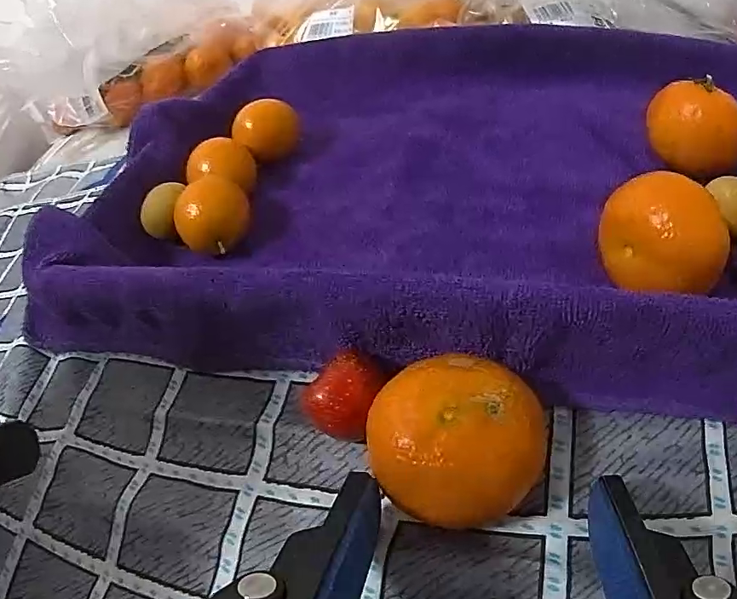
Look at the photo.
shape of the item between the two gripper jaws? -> Round, slightly flattened
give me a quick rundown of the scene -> A gripper with two dark jaws is reaching toward fruit on a grey and white checked cloth. Behind that, a purple cloth with raised sides holds more fruit in groups at the left and right. Clear plastic bags of orange fruit sit at the back.
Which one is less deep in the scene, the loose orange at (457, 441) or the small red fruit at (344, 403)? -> The loose orange
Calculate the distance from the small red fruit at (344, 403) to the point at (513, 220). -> Approximately 9.7 centimetres
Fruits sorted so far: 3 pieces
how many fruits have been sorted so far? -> 3 pieces
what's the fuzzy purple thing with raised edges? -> It looks like a purple towel or soft cloth laid out with its edges raised like a tray.
